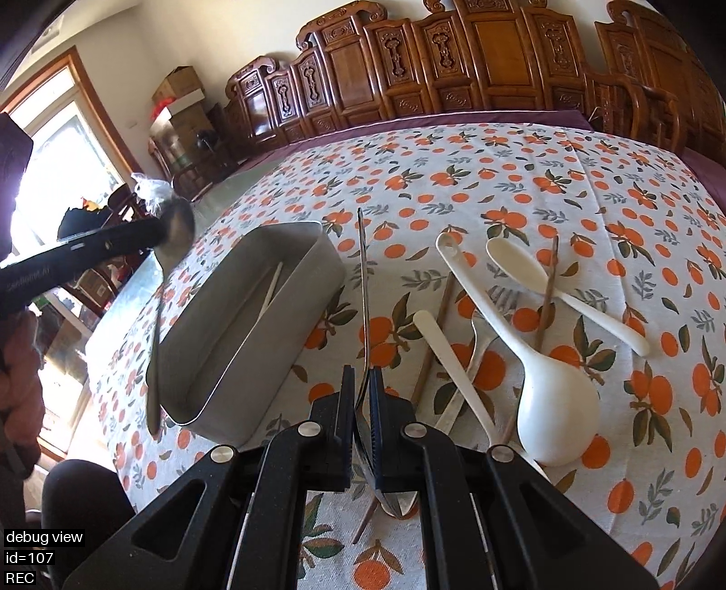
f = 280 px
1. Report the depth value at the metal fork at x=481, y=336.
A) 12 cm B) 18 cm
B
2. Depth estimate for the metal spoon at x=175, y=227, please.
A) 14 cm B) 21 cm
A
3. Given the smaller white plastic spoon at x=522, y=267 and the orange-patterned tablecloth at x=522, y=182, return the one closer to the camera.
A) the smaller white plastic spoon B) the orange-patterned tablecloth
A
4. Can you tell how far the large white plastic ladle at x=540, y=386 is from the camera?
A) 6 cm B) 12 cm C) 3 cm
B
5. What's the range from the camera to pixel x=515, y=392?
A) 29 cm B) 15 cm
B
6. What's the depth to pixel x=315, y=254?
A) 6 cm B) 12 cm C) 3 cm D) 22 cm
D
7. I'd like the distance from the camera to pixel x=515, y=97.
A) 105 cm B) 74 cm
B
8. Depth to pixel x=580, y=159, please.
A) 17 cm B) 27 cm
B
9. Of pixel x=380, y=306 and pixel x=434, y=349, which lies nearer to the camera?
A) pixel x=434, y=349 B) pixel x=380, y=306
A
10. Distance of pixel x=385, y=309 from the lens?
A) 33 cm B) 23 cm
B
